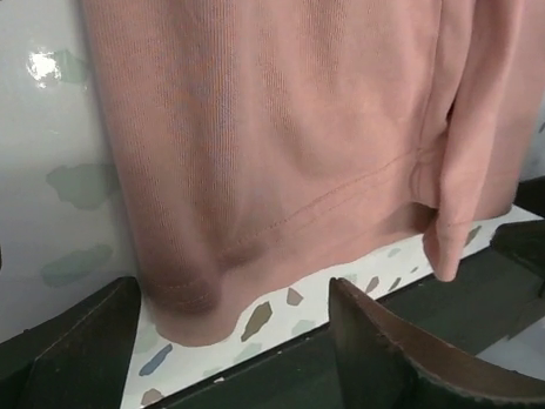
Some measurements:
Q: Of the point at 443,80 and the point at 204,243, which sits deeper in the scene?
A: point at 443,80
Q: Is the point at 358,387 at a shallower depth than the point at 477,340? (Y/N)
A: Y.
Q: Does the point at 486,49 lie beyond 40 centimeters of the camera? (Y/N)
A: N.
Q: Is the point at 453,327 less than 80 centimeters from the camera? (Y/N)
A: Y.
